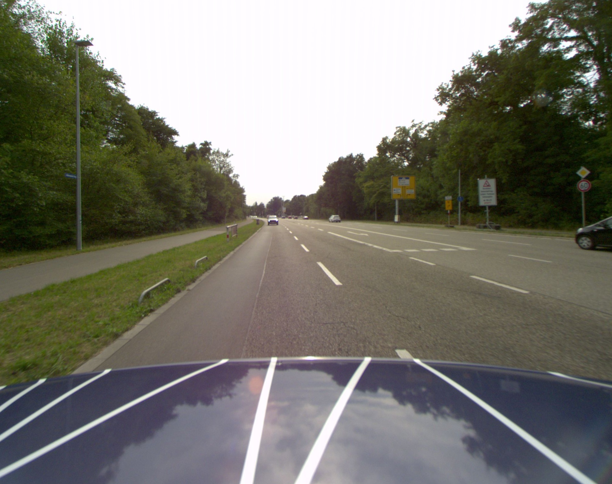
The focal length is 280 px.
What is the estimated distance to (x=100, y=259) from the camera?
32.0 feet

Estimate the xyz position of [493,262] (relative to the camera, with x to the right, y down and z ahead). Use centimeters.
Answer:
(595, 60, 976)

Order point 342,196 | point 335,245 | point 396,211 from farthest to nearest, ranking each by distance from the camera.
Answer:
1. point 342,196
2. point 396,211
3. point 335,245

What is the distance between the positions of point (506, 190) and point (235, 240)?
2580cm

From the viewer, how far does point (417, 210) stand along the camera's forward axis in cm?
4218

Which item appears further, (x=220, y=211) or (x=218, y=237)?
(x=220, y=211)

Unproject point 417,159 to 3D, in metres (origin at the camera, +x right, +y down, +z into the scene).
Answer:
(21.95, -16.68, 57.30)

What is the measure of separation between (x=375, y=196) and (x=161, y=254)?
153ft

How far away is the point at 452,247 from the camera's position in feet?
44.4

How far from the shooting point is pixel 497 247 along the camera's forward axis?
13.5 metres

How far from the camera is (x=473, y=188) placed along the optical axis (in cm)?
3175

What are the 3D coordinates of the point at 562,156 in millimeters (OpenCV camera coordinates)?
(20270, -6930, 24163)

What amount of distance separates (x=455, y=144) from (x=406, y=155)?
33280 mm

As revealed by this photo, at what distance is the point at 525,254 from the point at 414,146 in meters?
52.5

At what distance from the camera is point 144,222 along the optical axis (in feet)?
59.1

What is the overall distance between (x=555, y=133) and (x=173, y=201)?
33600mm

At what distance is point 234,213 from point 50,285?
60188mm

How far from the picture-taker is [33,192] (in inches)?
367

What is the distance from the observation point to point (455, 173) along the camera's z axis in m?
35.0

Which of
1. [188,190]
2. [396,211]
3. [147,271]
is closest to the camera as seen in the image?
[147,271]

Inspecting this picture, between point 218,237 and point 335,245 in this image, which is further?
point 218,237

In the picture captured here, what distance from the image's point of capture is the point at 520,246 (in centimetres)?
1407

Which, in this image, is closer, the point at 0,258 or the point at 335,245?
the point at 0,258
